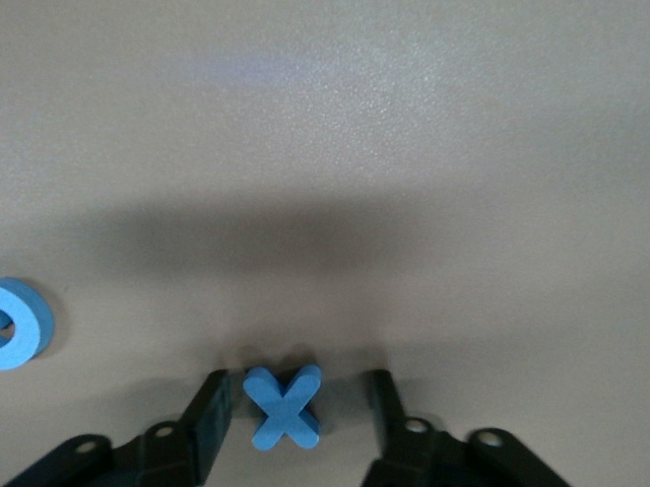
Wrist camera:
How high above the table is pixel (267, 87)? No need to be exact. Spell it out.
zero millimetres
